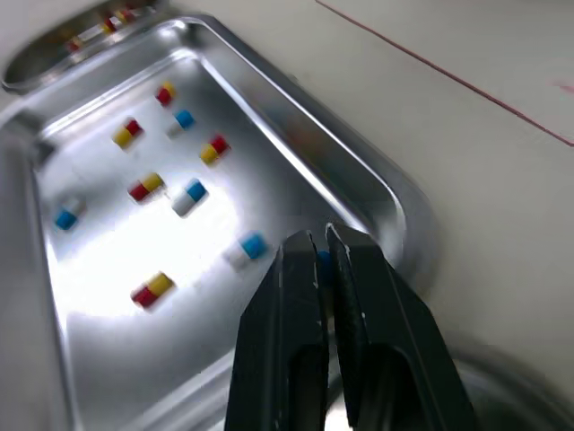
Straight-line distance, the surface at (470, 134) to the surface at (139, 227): 194 millimeters.
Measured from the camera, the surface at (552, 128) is 173 millimeters away.
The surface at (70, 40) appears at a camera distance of 378 millimeters.
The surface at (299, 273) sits 72 millimeters from the camera.
